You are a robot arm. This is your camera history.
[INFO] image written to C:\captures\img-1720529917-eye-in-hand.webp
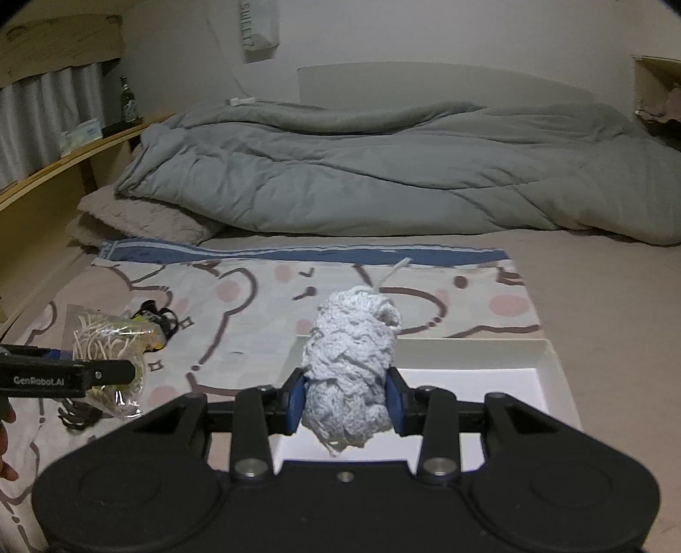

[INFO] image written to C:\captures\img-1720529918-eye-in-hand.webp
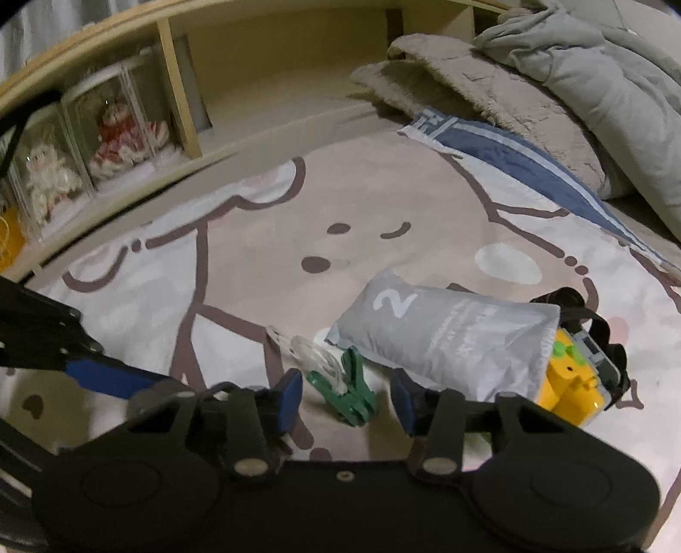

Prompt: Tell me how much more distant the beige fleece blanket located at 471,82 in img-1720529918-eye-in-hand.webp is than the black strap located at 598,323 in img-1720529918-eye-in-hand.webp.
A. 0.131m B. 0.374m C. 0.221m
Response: C.

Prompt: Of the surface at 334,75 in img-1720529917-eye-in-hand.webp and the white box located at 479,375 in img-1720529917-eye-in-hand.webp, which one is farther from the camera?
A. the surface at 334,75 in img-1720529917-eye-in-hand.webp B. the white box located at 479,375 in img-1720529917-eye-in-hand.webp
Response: A.

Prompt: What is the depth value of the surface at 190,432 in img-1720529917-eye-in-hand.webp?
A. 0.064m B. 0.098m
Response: A.

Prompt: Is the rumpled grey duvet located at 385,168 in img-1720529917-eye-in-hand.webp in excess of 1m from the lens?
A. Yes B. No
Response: B.

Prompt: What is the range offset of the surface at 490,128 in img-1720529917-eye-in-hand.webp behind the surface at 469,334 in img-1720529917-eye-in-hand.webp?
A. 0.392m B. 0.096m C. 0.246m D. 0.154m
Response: A.

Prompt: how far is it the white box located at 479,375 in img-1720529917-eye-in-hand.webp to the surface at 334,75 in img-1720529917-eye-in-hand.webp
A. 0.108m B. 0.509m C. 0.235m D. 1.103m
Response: D.

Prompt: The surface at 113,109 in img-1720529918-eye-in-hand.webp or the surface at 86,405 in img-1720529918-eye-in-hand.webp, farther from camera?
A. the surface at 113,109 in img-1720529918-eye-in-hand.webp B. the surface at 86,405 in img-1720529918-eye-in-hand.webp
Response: A.

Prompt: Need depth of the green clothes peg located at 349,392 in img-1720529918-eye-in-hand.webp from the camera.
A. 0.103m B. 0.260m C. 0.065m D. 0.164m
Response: D.

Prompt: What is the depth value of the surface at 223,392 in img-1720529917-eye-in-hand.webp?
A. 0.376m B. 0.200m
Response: A.

